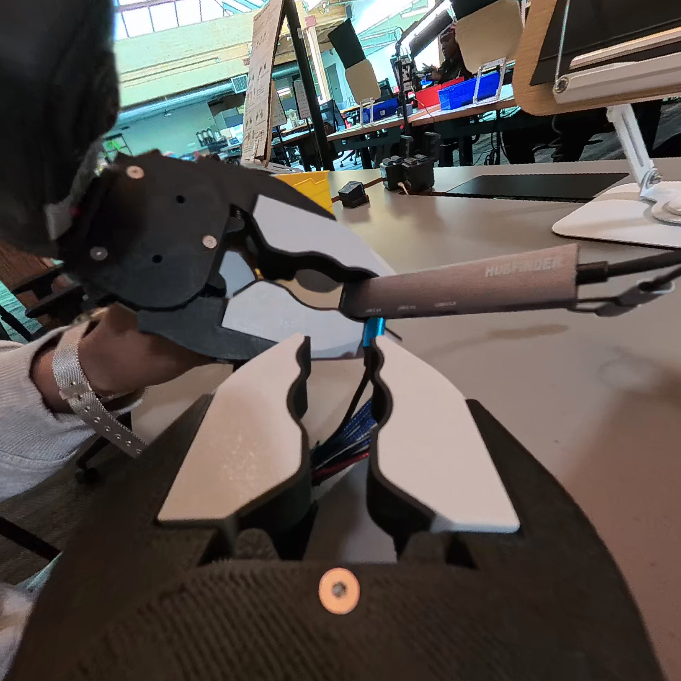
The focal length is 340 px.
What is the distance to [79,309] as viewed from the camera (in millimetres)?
923

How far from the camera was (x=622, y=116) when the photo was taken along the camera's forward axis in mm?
337

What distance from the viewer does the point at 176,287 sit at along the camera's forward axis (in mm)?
142

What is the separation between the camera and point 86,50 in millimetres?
77

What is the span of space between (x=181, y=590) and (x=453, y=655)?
3.9cm

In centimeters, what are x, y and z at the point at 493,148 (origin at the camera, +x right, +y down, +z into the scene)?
(83.0, -103.1, 188.6)

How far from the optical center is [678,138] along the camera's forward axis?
152.5 centimetres

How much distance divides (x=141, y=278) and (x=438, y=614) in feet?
0.48

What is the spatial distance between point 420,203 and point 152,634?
0.68 m

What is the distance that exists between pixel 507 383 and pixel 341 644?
0.22 meters

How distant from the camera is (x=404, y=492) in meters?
0.07

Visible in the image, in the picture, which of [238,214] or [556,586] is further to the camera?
[238,214]

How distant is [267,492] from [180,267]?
0.11m

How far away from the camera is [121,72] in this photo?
515.9 cm

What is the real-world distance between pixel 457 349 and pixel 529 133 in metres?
2.25

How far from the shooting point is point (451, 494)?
0.07m

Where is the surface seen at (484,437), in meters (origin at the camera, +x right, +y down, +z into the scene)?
(0.035, 0.024, 0.082)

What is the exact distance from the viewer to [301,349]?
0.12 metres

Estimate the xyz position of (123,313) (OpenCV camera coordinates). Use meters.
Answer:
(-0.115, -0.014, 0.180)
